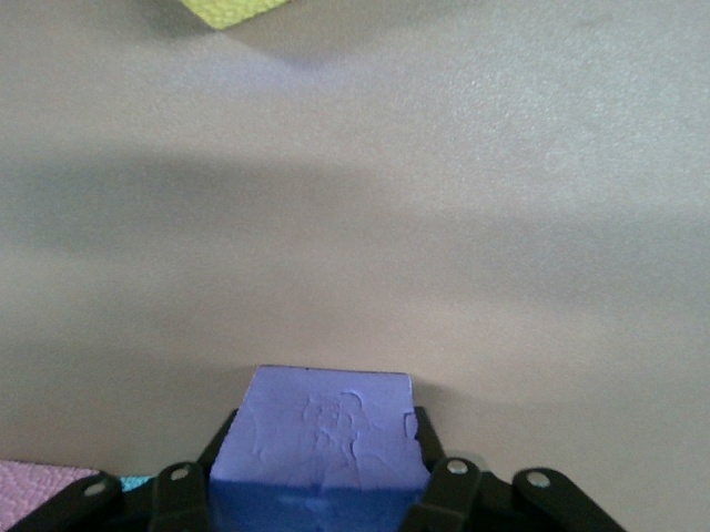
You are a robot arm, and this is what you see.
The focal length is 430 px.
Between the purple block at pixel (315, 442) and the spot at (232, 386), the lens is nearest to the purple block at pixel (315, 442).
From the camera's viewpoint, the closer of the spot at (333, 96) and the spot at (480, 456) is the spot at (333, 96).
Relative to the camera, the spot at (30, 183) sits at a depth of 15 cm.
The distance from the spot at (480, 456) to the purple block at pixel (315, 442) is 8 cm.
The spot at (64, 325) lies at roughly 16 cm from the camera.
